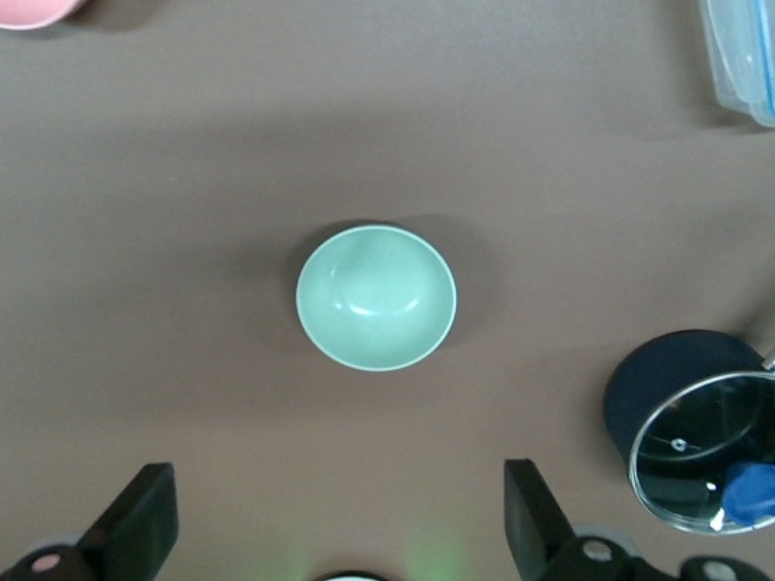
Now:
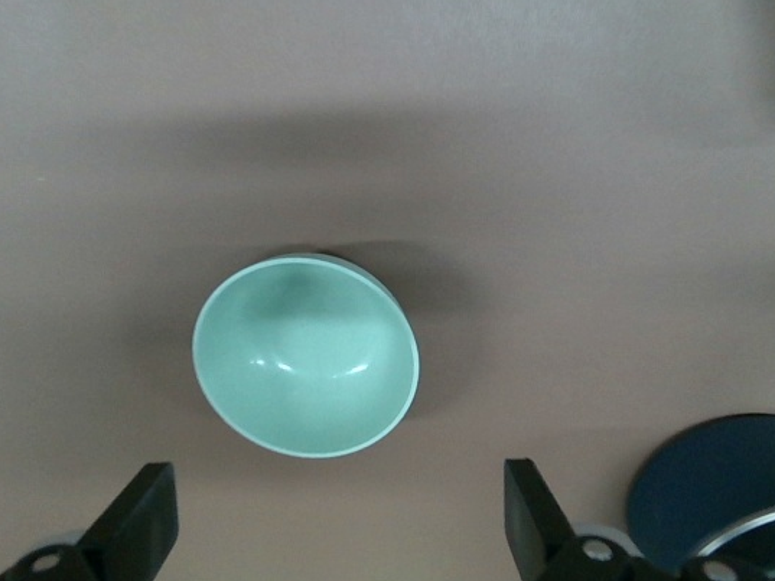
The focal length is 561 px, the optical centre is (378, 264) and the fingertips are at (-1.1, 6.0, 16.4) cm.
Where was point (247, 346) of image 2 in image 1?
[330, 296]
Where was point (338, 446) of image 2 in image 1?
[400, 360]
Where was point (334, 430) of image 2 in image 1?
[395, 351]
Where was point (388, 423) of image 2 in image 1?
[434, 342]
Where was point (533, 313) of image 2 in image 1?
[531, 262]
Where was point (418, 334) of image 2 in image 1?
[455, 276]
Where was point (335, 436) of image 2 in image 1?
[396, 354]
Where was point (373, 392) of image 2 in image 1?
[422, 322]
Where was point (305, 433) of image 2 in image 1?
[373, 354]
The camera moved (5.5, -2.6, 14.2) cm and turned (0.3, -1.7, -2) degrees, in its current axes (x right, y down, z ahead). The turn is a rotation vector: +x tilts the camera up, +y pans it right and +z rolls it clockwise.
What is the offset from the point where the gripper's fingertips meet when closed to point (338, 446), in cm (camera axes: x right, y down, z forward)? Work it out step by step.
Match in image 1: (400, 360)
Lens distortion: small
Corrected for the turn = (400, 360) rotated by (-0.3, 1.7, 2) degrees = (413, 364)
Shift in y = 364 − 446 = -82 px
Pixels from centre = 364 − 264 = 100 px
Depth = (focal length × move down − pixels from centre × move ahead) ÷ shift = (561 × (-2.6) − 100 × 14.2) ÷ (-82) = (-1458.6 − 1420) ÷ (-82) = -2878.6 ÷ (-82) = 35.1 cm
Right of the camera = (x − centre x) × depth ÷ focal length = (338 − 378) × 35.1 ÷ 561 = -2.5 cm
Down from the camera = (y − centre y) × depth ÷ focal length = (446 − 264) × 35.1 ÷ 561 = 11.4 cm
From the fingertips = (right, down, depth) − fingertips = (-2.5, 11.4, 35.1) − (-1.1, 6.0, 16.4) = (-1.4, 5.4, 18.7) cm
Would the fingertips close on that exact spot? no
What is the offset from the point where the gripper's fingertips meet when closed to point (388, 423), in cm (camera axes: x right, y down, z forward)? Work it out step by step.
Match in image 1: (434, 342)
Lens distortion: small
Corrected for the turn = (434, 342) rotated by (-0.3, 1.7, 2) degrees = (448, 347)
Shift in y = 347 − 423 = -76 px
Pixels from centre = 347 − 264 = 83 px
Depth = (focal length × move down − pixels from centre × move ahead) ÷ shift = (561 × (-2.6) − 83 × 14.2) ÷ (-76) = (-1458.6 − 1178.6) ÷ (-76) = -2637.2 ÷ (-76) = 34.7 cm
Right of the camera = (x − centre x) × depth ÷ focal length = (388 − 378) × 34.7 ÷ 561 = 0.6 cm
Down from the camera = (y − centre y) × depth ÷ focal length = (423 − 264) × 34.7 ÷ 561 = 9.8 cm
From the fingertips = (right, down, depth) − fingertips = (0.6, 9.8, 34.7) − (-1.1, 6.0, 16.4) = (1.7, 3.8, 18.3) cm
Would the fingertips close on that exact spot? no
